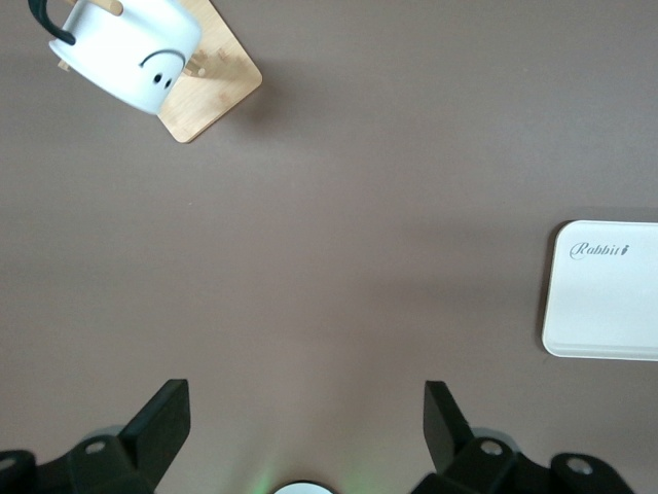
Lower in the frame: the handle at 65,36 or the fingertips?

the fingertips

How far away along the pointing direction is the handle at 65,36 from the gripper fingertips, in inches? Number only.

5.4

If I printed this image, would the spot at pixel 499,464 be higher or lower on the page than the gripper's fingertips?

lower

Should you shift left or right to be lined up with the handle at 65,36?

left

